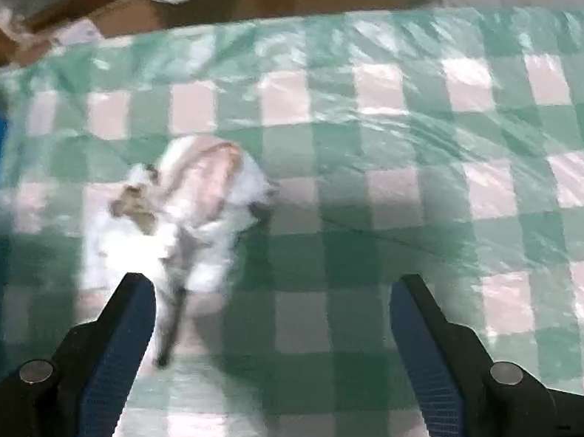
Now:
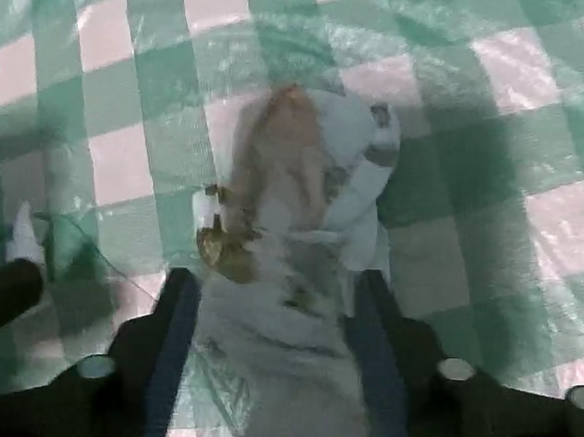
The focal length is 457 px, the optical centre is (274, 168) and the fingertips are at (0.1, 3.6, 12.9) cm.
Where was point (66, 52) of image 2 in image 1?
[247, 105]
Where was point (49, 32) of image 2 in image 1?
[230, 84]
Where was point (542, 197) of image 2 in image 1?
[581, 264]
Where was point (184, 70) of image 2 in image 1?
[352, 142]
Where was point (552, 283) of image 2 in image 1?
out of view
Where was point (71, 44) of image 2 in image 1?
[252, 99]
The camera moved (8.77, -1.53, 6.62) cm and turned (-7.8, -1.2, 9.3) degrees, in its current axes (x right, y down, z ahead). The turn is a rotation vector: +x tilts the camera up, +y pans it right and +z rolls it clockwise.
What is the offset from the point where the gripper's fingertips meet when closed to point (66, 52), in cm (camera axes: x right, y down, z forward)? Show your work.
Match in image 1: (247, 105)
Lens distortion: too large to triangulate
Depth by eye ≈ 21.5 cm
Right of the camera ≈ -10.8 cm
Down from the camera ≈ -6.0 cm
Offset = (right, down, depth) − fingertips = (-10.8, -6.0, 21.5) − (0.1, 3.6, 12.9) = (-10.9, -9.6, 8.6) cm
Between the fingers? no
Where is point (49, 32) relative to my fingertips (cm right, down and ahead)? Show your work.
Match in image 1: (230, 84)
Lens distortion: too large to triangulate
Depth by eye ≈ 21.8 cm
Right of the camera ≈ -12.1 cm
Down from the camera ≈ -7.4 cm
Offset = (right, down, depth) − fingertips = (-12.1, -7.4, 21.8) − (0.1, 3.6, 12.9) = (-12.2, -11.0, 8.9) cm
Between the fingers? no
